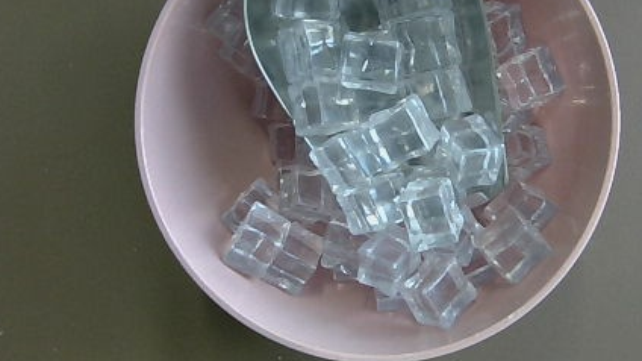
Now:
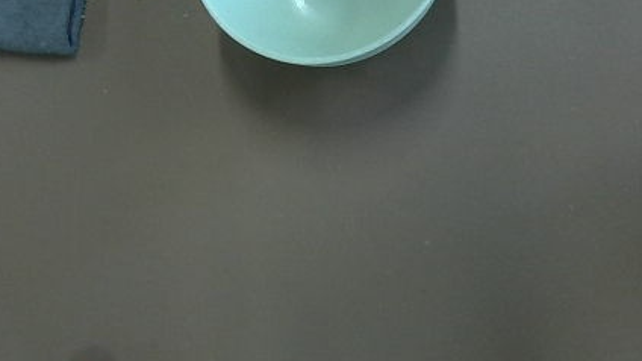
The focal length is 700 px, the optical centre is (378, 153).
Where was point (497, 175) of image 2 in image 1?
[7, 33]
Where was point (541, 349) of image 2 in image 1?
[35, 191]
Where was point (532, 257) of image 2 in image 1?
[33, 109]
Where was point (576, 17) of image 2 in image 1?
out of view
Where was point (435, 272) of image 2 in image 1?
out of view
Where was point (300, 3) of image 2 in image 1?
out of view
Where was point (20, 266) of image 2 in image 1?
out of view
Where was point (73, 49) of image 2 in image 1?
out of view
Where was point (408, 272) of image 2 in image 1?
out of view
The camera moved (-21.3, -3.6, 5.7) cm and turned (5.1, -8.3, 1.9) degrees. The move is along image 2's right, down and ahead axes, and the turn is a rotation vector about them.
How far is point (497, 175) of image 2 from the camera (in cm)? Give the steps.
In image 1: (7, 33)
Lens distortion: small
Corrected for the turn = (7, 33) rotated by (-5.1, 8.3, -1.9) degrees = (129, 112)
Shift in x = 129 - 497 = -368 px
Pixels from centre = 129 - 378 = -249 px
Depth = (focal length * move right - pixels from centre * move ahead) / shift = (700 * (-21.3) - (-249) * 5.7) / (-368) = (-14910 - (-1419.3)) / (-368) = -13490.7 / (-368) = 36.7 cm
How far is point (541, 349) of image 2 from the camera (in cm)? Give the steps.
In image 1: (35, 191)
Lens distortion: small
Corrected for the turn = (35, 191) rotated by (-5.1, 8.3, -1.9) degrees = (153, 259)
Shift in x = 153 - 541 = -388 px
Pixels from centre = 153 - 378 = -225 px
Depth = (focal length * move right - pixels from centre * move ahead) / shift = (700 * (-21.3) - (-225) * 5.7) / (-388) = (-14910 - (-1282.5)) / (-388) = -13627.5 / (-388) = 35.1 cm
